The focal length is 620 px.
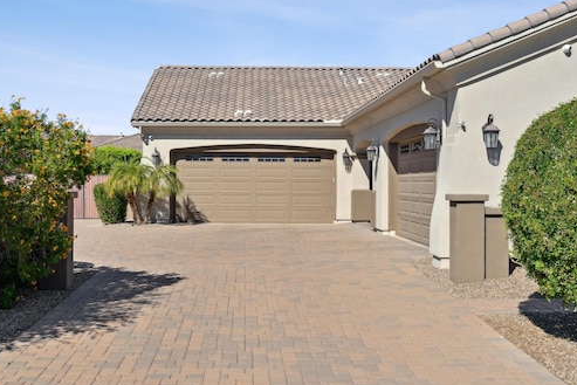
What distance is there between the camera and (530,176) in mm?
6706

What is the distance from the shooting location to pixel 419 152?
14515mm

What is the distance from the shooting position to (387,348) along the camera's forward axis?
254 inches

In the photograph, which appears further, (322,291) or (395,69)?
(395,69)

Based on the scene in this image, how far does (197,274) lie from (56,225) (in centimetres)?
293

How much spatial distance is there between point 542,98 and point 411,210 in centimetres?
491

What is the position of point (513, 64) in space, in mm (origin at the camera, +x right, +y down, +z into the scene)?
(3949, -2247, 10970)

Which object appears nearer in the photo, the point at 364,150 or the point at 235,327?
the point at 235,327

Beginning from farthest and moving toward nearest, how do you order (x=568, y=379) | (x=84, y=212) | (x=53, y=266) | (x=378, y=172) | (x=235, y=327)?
(x=84, y=212)
(x=378, y=172)
(x=53, y=266)
(x=235, y=327)
(x=568, y=379)

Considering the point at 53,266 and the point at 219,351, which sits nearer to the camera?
the point at 219,351

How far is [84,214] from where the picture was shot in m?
24.9

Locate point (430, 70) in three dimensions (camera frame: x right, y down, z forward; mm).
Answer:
(2494, -2148, 10938)

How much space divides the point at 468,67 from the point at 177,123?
1211 centimetres

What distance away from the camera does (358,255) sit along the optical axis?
43.1 ft

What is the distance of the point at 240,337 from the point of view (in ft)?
22.2

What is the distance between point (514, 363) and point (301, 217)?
51.1 feet

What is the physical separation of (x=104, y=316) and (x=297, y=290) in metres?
2.98

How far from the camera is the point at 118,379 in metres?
5.37

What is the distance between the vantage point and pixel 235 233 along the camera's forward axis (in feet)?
58.5

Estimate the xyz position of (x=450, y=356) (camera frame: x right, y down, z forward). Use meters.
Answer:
(1.60, 1.62, 6.20)

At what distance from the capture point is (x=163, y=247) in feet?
47.7

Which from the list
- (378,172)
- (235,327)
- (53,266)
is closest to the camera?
(235,327)

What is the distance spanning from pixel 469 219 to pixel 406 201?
595 centimetres
